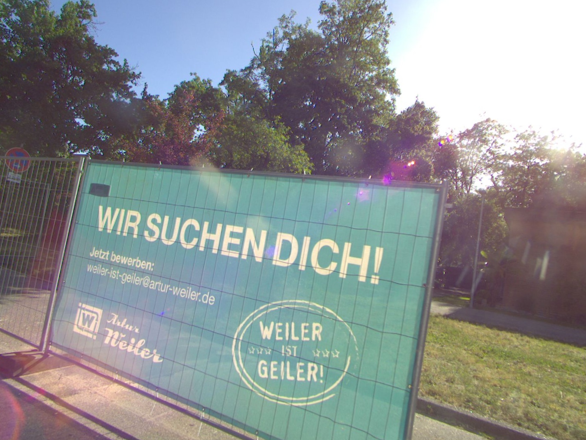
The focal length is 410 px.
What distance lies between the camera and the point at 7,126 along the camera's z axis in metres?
19.7

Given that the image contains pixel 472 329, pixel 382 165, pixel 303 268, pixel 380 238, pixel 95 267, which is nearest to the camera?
pixel 380 238

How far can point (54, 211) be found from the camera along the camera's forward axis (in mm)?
15599

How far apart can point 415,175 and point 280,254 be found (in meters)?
20.5

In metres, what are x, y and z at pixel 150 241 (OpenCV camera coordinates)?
(-1.22, 0.18, 3.53)

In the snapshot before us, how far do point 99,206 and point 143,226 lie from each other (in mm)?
620

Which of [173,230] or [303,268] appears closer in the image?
[303,268]

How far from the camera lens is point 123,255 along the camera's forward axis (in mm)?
3667

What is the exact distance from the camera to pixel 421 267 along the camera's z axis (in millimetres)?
2454

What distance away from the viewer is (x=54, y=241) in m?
15.9

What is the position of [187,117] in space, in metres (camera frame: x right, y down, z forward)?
(-2.63, -2.44, 10.27)

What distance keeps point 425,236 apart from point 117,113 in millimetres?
21709

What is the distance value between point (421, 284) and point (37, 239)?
1687cm

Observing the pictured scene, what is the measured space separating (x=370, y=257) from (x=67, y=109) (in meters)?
20.8

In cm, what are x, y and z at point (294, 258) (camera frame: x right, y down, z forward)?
(1, 26, 286)

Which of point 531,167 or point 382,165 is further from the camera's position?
point 531,167

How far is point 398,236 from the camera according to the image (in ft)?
8.33

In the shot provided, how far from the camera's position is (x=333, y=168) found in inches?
838

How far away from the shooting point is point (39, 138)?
17.4m

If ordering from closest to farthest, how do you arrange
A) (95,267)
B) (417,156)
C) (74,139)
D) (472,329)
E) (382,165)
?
(95,267), (472,329), (74,139), (382,165), (417,156)

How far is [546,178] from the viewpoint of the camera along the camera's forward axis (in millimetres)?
39428

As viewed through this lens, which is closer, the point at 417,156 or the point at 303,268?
the point at 303,268

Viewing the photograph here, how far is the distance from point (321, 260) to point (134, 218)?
6.15 ft
